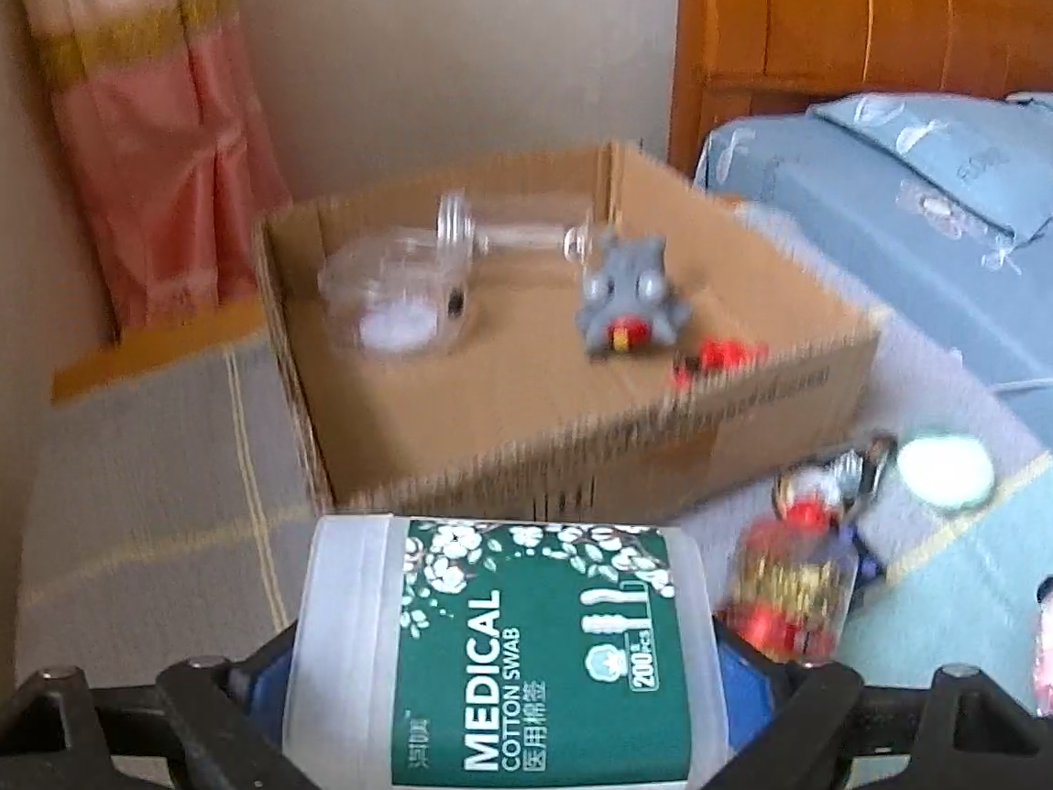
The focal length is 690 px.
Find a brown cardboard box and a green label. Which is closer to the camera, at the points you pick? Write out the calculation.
Brown cardboard box: at (430, 441), depth ≈ 31.6 cm
Green label: at (537, 640), depth ≈ 12.3 cm
Compare the depths: 12.3 < 31.6
Closer: green label
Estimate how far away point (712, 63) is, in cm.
89.5
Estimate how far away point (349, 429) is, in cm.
32.2
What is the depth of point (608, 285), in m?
0.330
